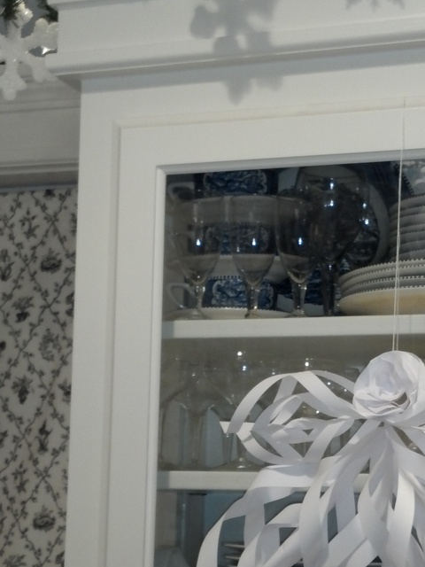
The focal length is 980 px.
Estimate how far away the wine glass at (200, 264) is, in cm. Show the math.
Edge pixels: (198, 198), (198, 317)
Physical size ≈ 12.8 cm
Size in pixels = 317 − 198 = 119 px
Distance = focal length × physical size ÷ size in pixels = 980 × 12.8 ÷ 119 = 105.4 cm
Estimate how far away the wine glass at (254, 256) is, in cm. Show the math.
Edge pixels: (249, 195), (252, 317)
Physical size ≈ 13.0 cm
Size in pixels = √((252 − 249)² + (317 − 195)²) = 122 px
Distance = focal length × physical size ÷ size in pixels = 980 × 13.0 ÷ 122 = 104.4 cm
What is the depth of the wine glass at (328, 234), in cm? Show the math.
Edge pixels: (300, 171), (333, 314)
Physical size ≈ 15.2 cm
Size in pixels = √((333 − 300)² + (314 − 171)²) = 147 px
Distance = focal length × physical size ÷ size in pixels = 980 × 15.2 ÷ 147 = 101.3 cm
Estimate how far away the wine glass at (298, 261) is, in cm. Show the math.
Edge pixels: (294, 194), (299, 316)
Physical size ≈ 12.9 cm
Size in pixels = √((299 − 294)² + (316 − 194)²) = 122 px
Distance = focal length × physical size ÷ size in pixels = 980 × 12.9 ÷ 122 = 103.6 cm
